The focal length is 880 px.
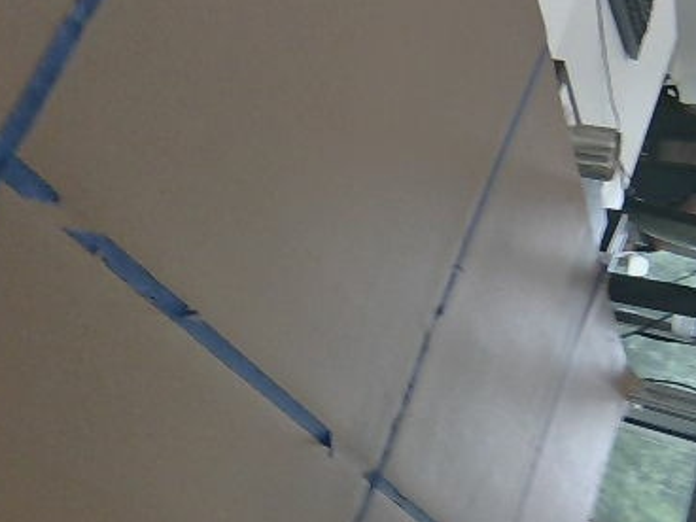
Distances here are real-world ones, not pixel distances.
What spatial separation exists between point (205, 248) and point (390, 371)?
0.290m

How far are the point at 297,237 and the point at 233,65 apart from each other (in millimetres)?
124

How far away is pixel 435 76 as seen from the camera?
0.639 meters

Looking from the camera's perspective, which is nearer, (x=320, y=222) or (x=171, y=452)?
(x=171, y=452)

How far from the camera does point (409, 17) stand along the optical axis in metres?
0.579

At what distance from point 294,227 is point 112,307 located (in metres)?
0.149

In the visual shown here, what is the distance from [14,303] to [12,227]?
0.099 feet

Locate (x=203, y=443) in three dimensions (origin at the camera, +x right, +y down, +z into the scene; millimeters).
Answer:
(-79, 100, 478)

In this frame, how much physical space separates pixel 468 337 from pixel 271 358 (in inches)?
14.22

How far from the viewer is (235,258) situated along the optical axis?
46.5 centimetres

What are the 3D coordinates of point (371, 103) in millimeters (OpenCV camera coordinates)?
(15, -99, 560)

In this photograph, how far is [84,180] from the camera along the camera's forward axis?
0.355 meters

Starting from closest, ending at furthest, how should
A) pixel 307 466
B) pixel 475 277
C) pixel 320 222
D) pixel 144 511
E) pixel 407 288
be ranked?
pixel 144 511 < pixel 320 222 < pixel 307 466 < pixel 407 288 < pixel 475 277

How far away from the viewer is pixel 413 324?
71.2 cm

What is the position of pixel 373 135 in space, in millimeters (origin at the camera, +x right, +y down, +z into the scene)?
(16, -81, 573)

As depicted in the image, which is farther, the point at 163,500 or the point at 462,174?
the point at 462,174

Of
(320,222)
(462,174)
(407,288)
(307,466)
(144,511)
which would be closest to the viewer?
(144,511)

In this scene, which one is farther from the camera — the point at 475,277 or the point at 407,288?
the point at 475,277

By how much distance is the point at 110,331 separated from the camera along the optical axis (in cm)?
38.9

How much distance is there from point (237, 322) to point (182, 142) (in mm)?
116

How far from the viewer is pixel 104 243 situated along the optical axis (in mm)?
373

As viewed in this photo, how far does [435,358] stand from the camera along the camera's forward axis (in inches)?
30.66

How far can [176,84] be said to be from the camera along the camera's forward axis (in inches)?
15.46
